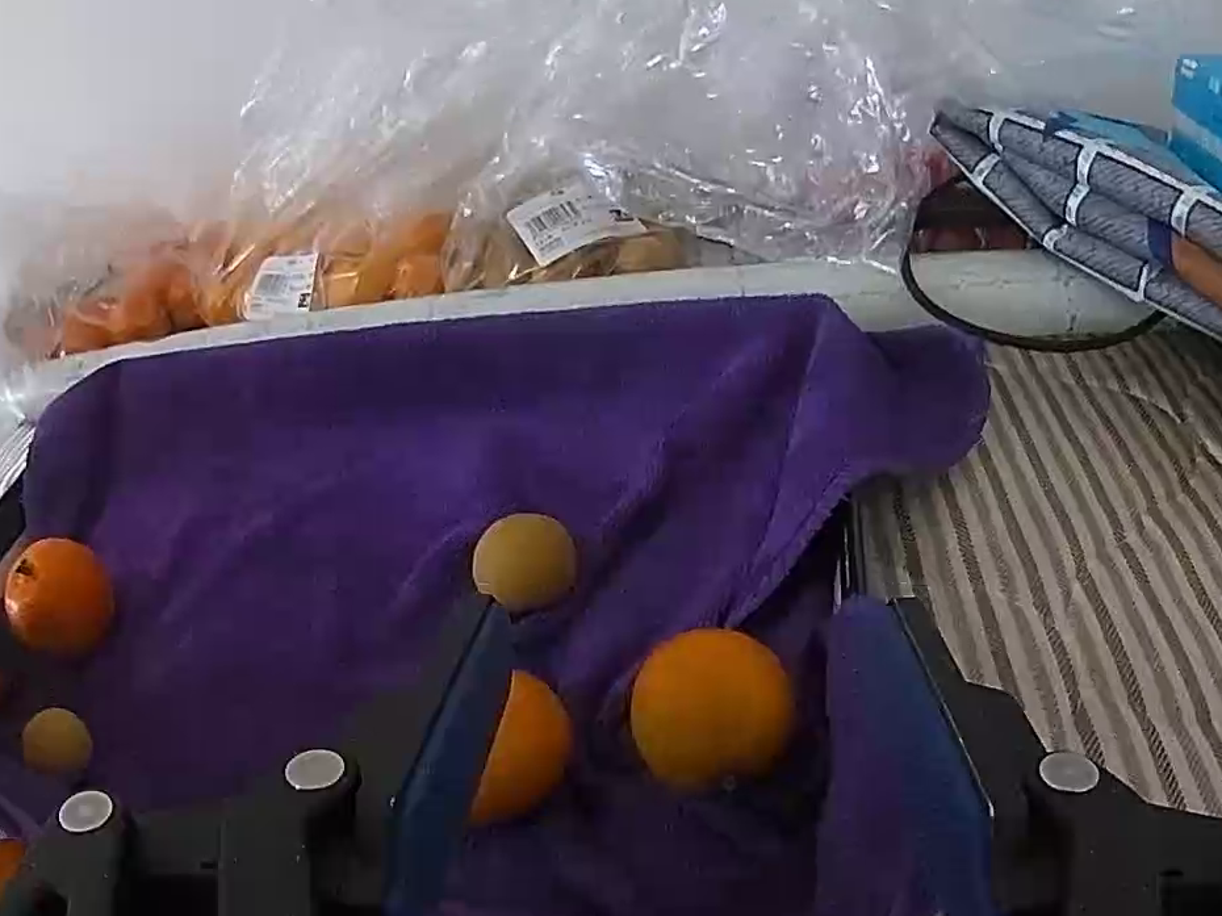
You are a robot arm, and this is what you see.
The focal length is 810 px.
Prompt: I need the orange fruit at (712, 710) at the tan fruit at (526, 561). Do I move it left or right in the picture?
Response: left

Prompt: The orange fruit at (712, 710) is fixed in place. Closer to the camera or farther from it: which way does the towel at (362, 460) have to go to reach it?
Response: closer

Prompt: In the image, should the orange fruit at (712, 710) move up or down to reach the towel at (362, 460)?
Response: up

